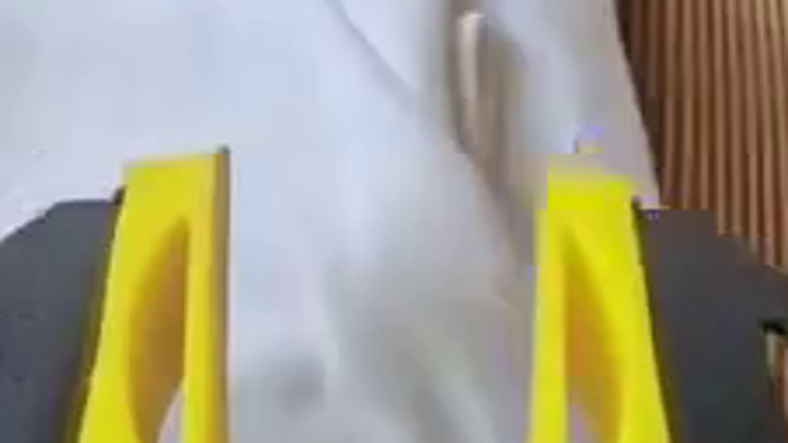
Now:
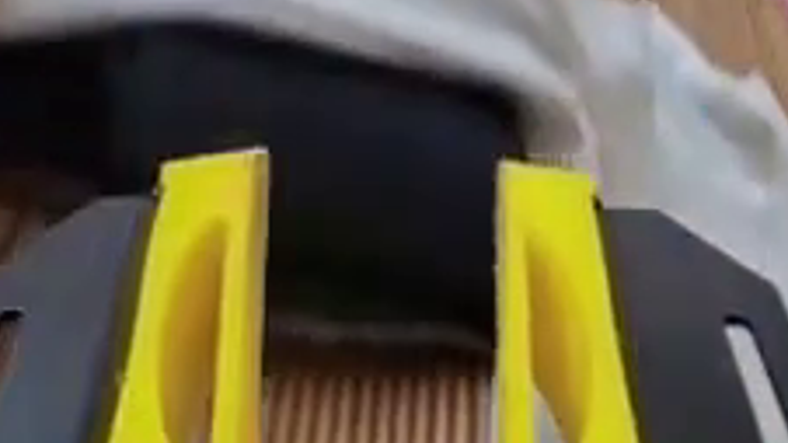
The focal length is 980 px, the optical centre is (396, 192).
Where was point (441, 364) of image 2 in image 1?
out of view
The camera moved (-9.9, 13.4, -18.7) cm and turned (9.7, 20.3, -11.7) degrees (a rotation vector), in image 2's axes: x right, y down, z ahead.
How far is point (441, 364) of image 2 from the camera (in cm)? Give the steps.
In image 1: out of view, so can't triangulate
Depth by eye ≈ 45.3 cm
